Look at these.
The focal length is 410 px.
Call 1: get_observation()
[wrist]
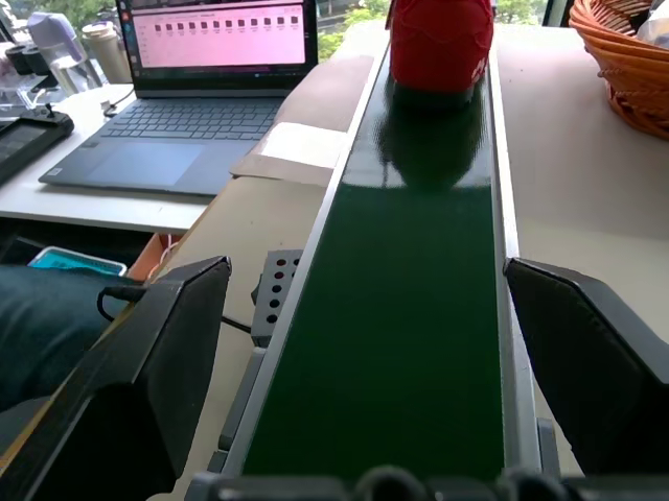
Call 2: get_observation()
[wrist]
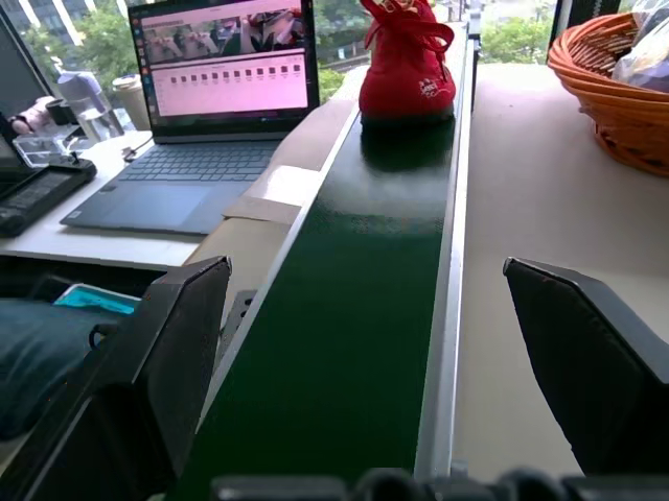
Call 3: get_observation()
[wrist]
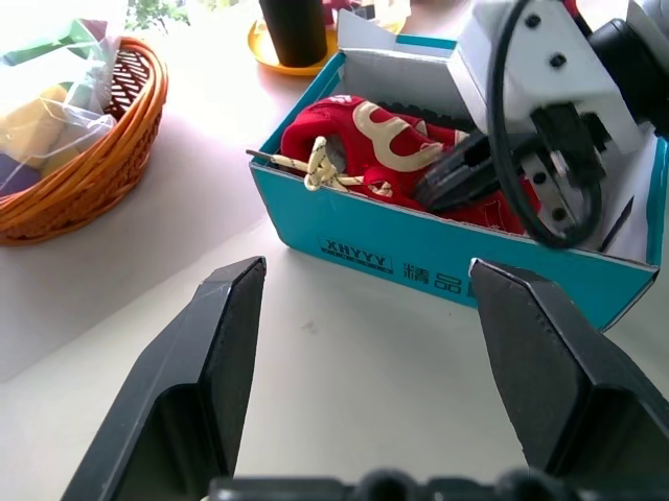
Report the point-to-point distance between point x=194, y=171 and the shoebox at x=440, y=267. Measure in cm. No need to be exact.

Approximately 23 centimeters.

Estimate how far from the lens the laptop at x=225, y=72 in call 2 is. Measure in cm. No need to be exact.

Around 68 centimeters.

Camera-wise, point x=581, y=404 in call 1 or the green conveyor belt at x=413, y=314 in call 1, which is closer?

Point x=581, y=404 in call 1, by the look of it.

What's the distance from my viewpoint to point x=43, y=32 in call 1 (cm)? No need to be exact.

I'd say 66 centimeters.

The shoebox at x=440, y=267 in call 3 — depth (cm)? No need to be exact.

Roughly 23 centimeters from the viewpoint.

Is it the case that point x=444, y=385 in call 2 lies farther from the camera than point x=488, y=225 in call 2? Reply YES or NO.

NO

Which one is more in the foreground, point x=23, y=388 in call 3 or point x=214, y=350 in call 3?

I'd say point x=214, y=350 in call 3.

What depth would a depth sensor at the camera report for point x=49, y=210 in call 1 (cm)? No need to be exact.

Point x=49, y=210 in call 1 sits about 52 centimeters away.

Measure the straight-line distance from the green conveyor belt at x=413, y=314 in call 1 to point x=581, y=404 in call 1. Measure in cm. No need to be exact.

About 6 centimeters apart.

